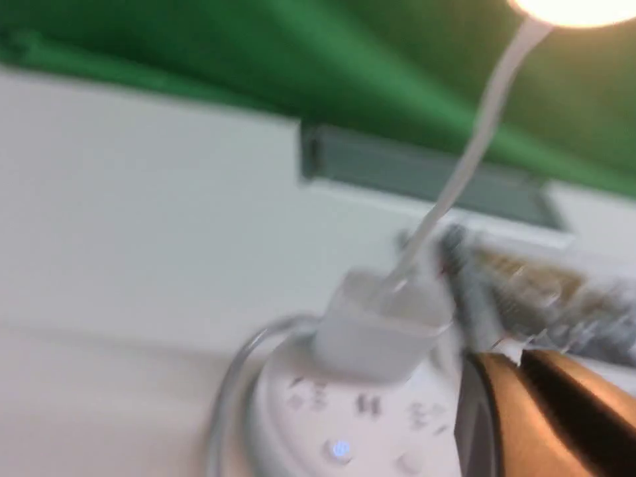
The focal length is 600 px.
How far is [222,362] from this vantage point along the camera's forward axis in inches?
15.18

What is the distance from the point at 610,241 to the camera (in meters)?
0.631

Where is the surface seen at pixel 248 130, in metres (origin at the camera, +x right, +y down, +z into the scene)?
(-0.069, -0.107, 0.595)

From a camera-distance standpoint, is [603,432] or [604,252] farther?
[604,252]

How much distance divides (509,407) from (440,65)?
577 millimetres

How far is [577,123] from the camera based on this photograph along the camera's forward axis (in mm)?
681

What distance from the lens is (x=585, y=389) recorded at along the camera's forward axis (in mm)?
102

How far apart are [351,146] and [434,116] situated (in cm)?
9.9

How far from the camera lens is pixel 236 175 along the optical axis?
537mm

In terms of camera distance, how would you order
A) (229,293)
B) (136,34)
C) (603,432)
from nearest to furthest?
(603,432) < (229,293) < (136,34)

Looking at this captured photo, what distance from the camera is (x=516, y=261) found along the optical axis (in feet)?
1.631

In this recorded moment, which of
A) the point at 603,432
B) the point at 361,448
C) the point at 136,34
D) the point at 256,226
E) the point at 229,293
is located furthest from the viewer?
the point at 136,34

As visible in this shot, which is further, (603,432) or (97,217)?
(97,217)

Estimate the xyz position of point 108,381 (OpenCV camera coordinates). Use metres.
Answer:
(-0.125, 0.086, 0.352)

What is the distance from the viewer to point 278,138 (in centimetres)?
60.0

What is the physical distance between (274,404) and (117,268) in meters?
0.158

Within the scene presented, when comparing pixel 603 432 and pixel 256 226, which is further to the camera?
pixel 256 226

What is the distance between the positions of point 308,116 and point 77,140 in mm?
245

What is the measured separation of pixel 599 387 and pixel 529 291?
0.391 metres

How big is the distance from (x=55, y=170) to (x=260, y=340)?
0.222 meters

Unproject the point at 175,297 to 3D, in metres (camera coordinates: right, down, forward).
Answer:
(-0.100, 0.041, 0.413)

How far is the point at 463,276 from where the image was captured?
1.591 feet

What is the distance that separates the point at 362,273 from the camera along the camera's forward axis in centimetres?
35.8
